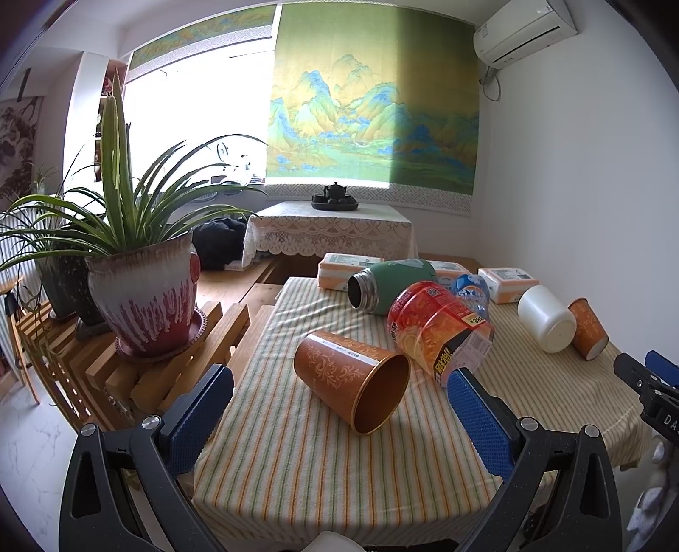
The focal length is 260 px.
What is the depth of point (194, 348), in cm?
30.6
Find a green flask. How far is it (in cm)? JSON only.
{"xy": [386, 285], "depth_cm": 34.4}
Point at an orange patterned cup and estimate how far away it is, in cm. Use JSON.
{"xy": [352, 378], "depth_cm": 17.7}
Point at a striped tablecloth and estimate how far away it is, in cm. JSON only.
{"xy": [297, 467], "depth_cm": 16.1}
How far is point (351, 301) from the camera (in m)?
0.376
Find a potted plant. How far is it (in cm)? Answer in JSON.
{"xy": [144, 293], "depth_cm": 21.9}
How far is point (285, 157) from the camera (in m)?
1.589
